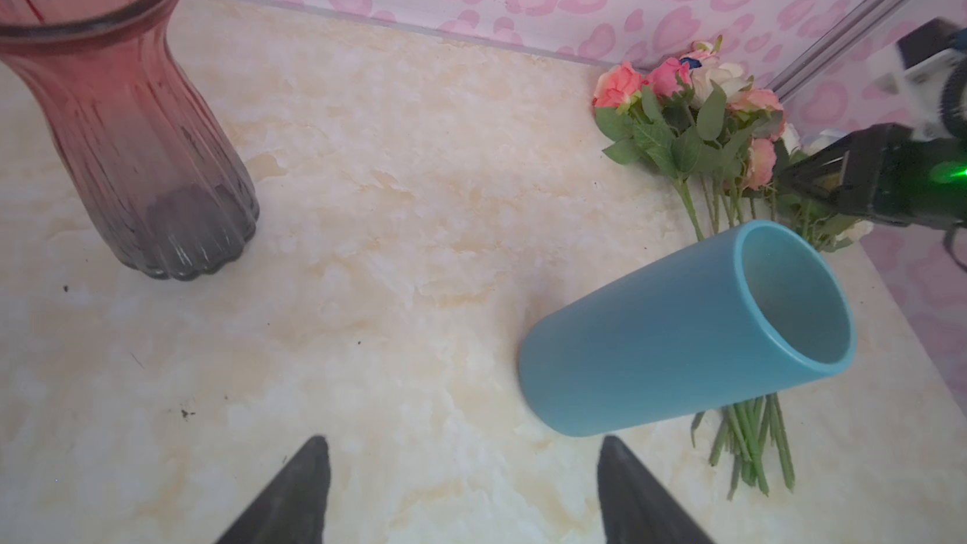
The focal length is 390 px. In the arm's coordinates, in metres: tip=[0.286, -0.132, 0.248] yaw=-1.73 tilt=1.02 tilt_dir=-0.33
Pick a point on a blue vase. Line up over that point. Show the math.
Blue vase: at (726, 324)
Going straight down, the gripper lands at: (371, 478)
Offset right in the image ≈ 0.138 m
Offset up in the image ≈ 0.054 m
Image right, in the arm's axes = (cos(yaw), sin(yaw)) = (cos(-1.73), sin(-1.73)) = (-0.159, -0.987)
Image up, in the arm's axes = (-sin(yaw), cos(yaw)) = (0.987, -0.159)
Move = offset right · image right + offset up · image up = 0.138 · (-0.159, -0.987) + 0.054 · (0.987, -0.159) = (0.031, -0.145) m
Target = tip + move = (0.286, -0.132) + (0.031, -0.145) = (0.317, -0.277) m
Distance to move = √(0.031² + (-0.145)²) = 0.148 m
Lined up to begin with (within 0.02 m)? 0.148 ≥ 0.02, so no
